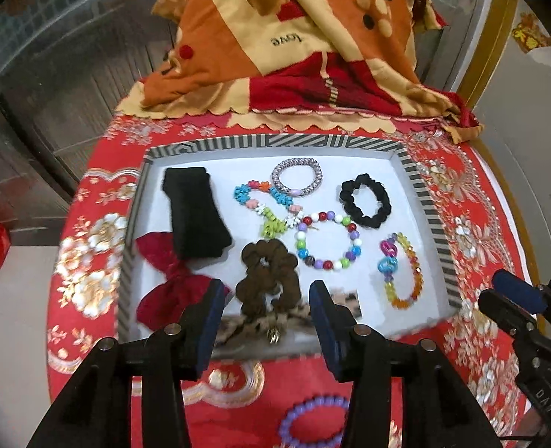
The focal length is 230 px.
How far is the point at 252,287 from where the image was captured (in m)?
0.186

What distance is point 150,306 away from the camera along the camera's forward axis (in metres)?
0.156

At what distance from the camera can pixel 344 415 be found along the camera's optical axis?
15.3 cm

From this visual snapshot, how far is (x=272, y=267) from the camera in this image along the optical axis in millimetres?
194

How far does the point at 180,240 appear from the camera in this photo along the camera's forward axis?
0.614ft

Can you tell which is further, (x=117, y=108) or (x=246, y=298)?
(x=117, y=108)

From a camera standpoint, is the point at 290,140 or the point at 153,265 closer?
the point at 153,265

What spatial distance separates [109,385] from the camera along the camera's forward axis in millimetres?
43

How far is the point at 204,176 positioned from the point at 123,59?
565 mm

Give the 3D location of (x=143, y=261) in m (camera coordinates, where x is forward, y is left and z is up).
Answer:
(0.211, 0.138, -0.038)

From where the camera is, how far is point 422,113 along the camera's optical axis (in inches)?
13.77

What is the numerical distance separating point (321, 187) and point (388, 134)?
0.184 metres

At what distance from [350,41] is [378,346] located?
0.443 m

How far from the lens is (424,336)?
0.620 ft

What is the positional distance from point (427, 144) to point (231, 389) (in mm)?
459

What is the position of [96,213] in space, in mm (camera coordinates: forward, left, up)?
(238, 235, 16)

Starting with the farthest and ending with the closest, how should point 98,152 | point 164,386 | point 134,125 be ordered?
1. point 134,125
2. point 98,152
3. point 164,386
